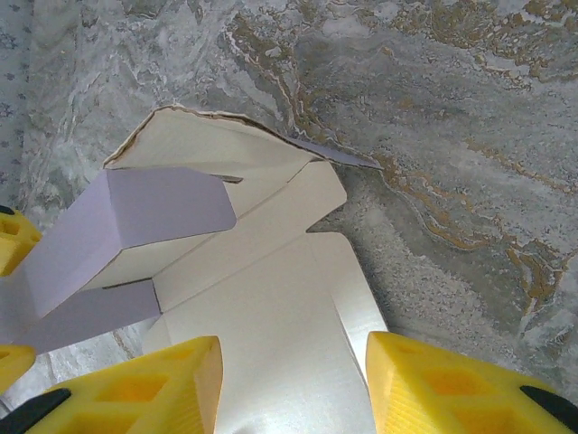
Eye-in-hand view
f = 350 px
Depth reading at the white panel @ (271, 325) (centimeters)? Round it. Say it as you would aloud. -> Twenty-eight centimetres.
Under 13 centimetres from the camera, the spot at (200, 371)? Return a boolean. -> True
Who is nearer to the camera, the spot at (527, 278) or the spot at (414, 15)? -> The spot at (527, 278).
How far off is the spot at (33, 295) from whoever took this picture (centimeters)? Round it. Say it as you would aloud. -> Nineteen centimetres.
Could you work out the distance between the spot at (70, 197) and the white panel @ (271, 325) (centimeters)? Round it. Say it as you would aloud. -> Thirty-seven centimetres.
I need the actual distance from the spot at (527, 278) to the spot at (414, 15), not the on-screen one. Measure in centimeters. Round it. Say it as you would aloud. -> Seventeen centimetres.
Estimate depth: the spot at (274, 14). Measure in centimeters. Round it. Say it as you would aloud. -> Twenty-nine centimetres.
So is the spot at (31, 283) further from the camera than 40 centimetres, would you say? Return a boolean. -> False
